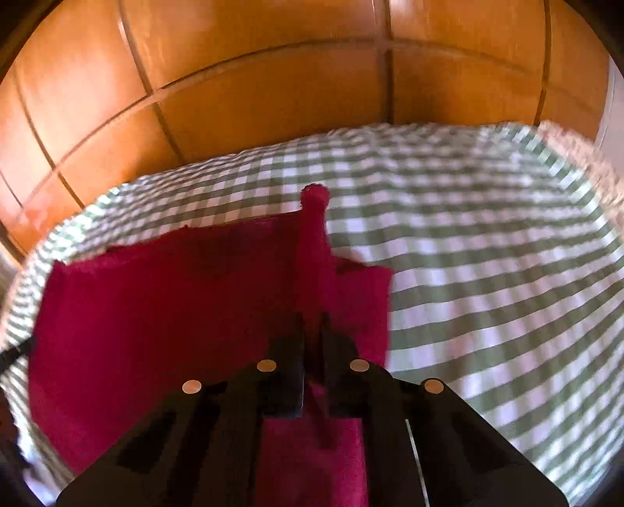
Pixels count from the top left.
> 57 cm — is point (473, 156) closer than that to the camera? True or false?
true
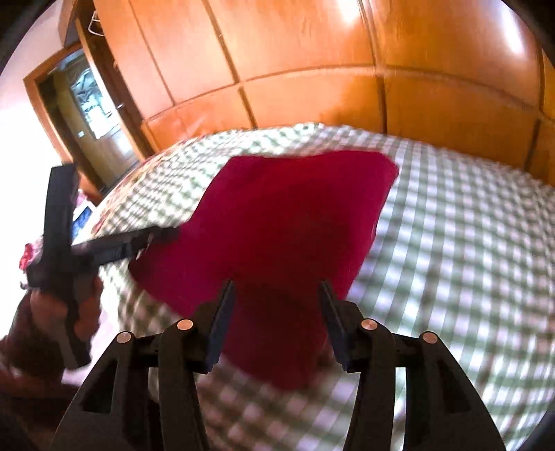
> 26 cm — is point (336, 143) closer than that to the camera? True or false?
false
